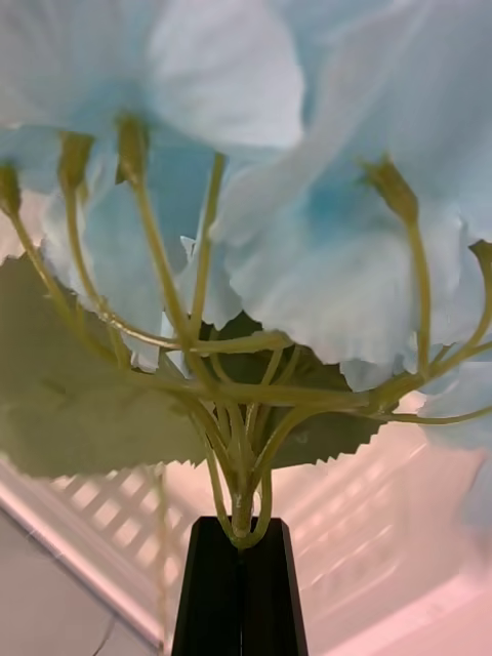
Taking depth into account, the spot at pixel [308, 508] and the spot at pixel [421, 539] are 125 mm apart.
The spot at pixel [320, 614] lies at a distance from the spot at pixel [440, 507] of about 119 mm.
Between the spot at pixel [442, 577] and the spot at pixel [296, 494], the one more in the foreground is the spot at pixel [442, 577].
